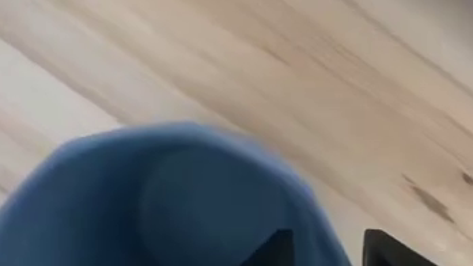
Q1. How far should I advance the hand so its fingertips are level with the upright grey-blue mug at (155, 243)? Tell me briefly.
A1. Still 5.2 cm.

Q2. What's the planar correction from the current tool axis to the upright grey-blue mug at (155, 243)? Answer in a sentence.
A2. Go 6.4 cm left and 2.9 cm down.

